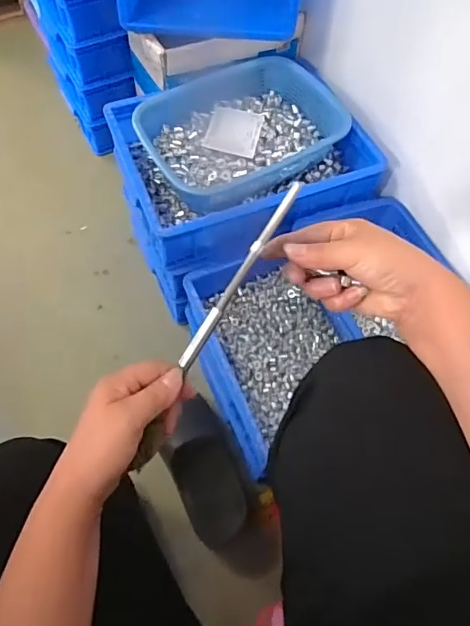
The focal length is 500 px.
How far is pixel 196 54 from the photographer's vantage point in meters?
0.888

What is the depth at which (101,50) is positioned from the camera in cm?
92.5

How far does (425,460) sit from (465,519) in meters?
0.044

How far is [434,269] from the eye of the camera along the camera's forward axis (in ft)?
1.298

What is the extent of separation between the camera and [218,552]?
0.834 meters

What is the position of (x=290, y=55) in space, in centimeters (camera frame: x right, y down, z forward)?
(11.0, -50.4, 90.4)

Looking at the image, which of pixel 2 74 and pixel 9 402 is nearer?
pixel 9 402

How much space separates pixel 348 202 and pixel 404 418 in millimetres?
516

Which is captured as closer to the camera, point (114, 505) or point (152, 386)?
point (152, 386)

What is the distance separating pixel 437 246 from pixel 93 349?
64.4 cm

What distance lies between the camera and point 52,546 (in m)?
0.366

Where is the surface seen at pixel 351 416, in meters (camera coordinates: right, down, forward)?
(0.097, 0.083, 0.450)

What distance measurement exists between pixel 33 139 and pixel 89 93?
32.6cm

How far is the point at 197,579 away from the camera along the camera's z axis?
837 millimetres

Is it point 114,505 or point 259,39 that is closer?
point 114,505

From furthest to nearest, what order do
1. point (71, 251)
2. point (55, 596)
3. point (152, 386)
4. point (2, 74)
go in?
1. point (2, 74)
2. point (71, 251)
3. point (152, 386)
4. point (55, 596)

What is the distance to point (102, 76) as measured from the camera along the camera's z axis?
0.974m

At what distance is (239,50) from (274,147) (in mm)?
229

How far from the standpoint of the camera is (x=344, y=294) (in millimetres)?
429

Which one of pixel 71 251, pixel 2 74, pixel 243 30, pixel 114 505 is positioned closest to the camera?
pixel 114 505

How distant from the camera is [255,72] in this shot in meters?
0.898

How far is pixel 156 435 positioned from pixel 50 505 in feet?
0.307

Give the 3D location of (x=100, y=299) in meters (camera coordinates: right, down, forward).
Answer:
(-0.274, -0.031, 1.011)
